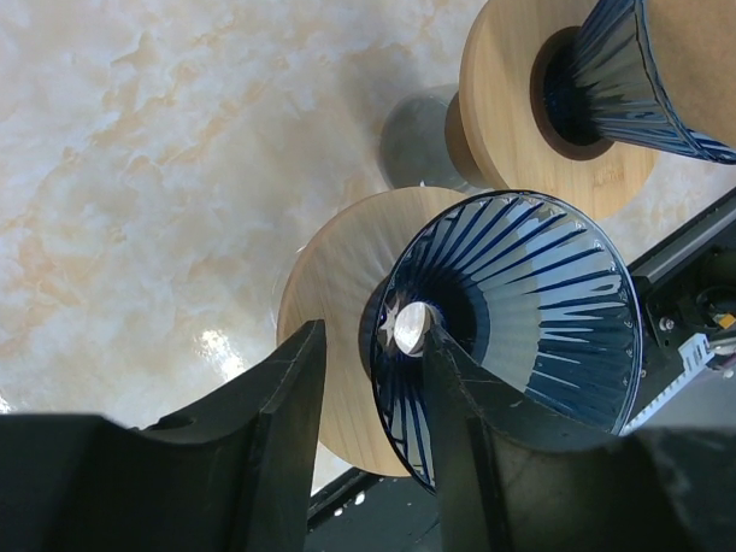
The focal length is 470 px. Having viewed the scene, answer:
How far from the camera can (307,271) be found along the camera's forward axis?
0.17 metres

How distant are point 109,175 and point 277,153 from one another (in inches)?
3.96

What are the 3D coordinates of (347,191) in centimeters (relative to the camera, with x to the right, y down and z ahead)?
(-1.4, -5.9, 32.8)

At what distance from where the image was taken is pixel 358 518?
0.35 metres

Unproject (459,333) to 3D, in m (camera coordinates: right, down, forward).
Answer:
(0.039, 0.024, 0.199)

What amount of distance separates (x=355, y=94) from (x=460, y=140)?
5.04 inches

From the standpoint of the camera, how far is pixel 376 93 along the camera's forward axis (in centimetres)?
33.1

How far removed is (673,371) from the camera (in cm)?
46.6

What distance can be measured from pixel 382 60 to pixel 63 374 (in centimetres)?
28.6

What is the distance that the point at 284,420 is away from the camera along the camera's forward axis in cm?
8.6

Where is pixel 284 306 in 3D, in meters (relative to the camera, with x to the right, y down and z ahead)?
(-0.030, 0.011, 0.170)

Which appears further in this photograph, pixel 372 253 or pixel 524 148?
pixel 524 148

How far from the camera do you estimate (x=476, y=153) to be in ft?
0.68

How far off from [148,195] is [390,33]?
0.20m

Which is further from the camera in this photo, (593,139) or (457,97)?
(457,97)

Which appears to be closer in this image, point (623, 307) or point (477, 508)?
point (477, 508)

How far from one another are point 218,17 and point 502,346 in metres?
0.26

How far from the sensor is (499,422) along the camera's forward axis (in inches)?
2.90

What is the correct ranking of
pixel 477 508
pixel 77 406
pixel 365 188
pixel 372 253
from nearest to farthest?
pixel 477 508
pixel 372 253
pixel 77 406
pixel 365 188

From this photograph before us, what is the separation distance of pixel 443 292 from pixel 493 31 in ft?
0.37

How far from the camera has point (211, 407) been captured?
0.08m

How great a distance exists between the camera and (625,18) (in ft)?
0.52

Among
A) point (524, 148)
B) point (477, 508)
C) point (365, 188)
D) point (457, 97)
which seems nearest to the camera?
point (477, 508)
